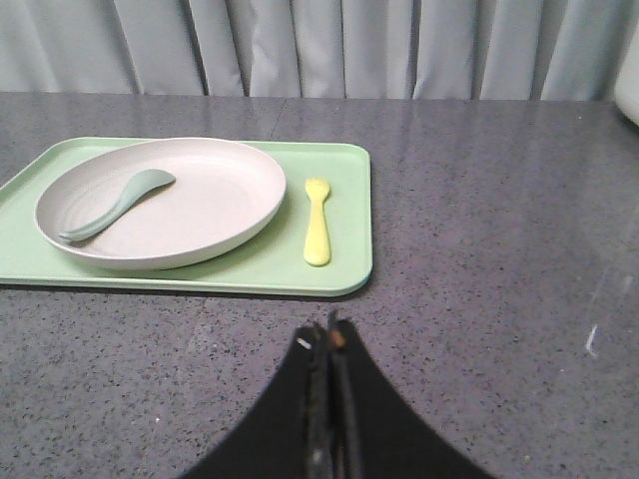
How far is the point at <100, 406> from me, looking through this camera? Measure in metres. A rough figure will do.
0.30
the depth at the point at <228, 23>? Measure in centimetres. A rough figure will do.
72
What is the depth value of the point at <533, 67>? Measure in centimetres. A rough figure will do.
72
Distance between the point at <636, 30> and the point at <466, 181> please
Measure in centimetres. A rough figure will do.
32
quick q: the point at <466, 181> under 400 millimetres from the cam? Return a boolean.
False
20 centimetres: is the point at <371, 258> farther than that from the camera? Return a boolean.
True
